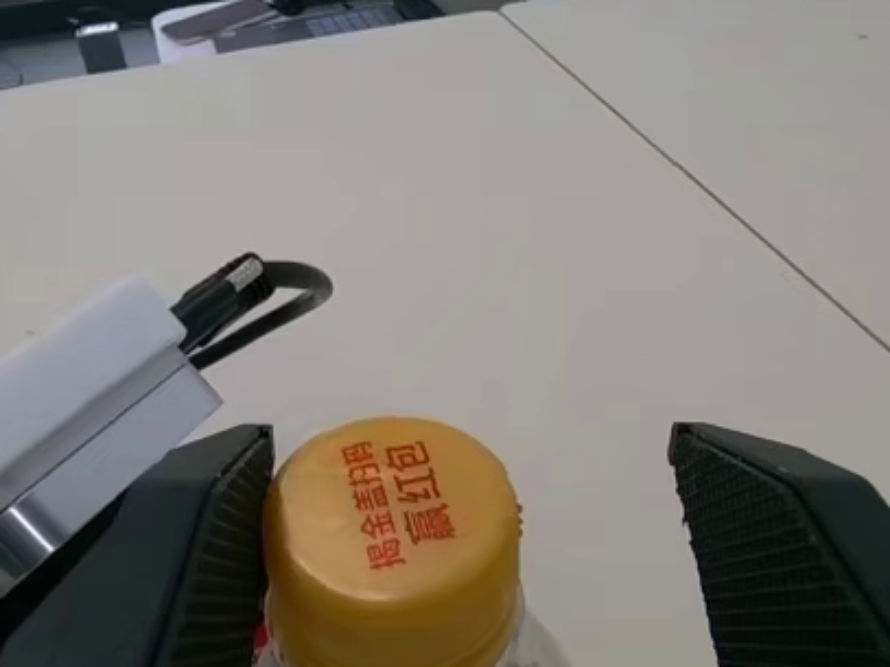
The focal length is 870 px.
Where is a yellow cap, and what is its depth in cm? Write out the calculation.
Position in the image: (392, 523)
Edge pixels: (267, 564), (517, 564)
Size in the image = 517 - 267 = 250 px
Physical size ≈ 2.6 cm
Distance from the camera = focal length × physical size / size in the image = 870 × 2.6 / 250 = 9.0 cm
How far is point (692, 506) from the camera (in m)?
0.098
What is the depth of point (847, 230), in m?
0.406
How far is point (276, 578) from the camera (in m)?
0.089
